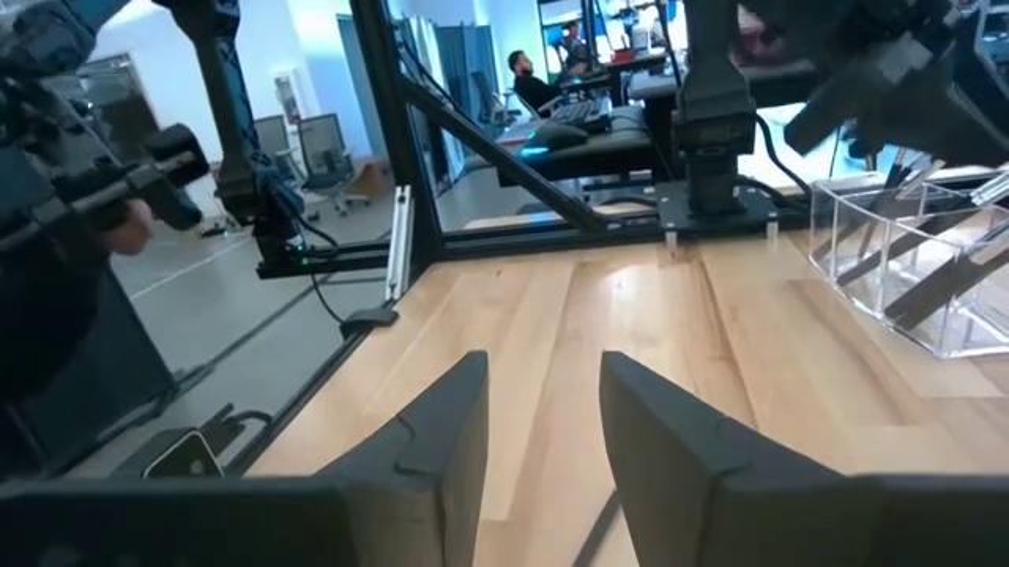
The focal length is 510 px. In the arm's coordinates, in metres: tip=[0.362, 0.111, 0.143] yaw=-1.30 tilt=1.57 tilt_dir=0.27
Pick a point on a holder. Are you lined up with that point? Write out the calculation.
Holder: pixel (908, 243)
Where the gripper would land if it went straight down: below the image
Offset right in the image ≈ 0.259 m
Offset up in the image ≈ 0.244 m
Image right, in the arm's axes = (cos(yaw), sin(yaw)) = (cos(-1.30), sin(-1.30)) = (0.267, -0.964)
Image up, in the arm's axes = (-sin(yaw), cos(yaw)) = (0.964, 0.267)
Move = offset right · image right + offset up · image up = 0.259 · (0.267, -0.964) + 0.244 · (0.964, 0.267) = (0.304, -0.185) m
Target = tip + move = (0.362, 0.111) + (0.304, -0.185) = (0.666, -0.074) m
Length of the move = √(0.304² + (-0.185)²) = 0.356 m
Lined up (within 0.02 m)? 0.356 ≥ 0.02, so no
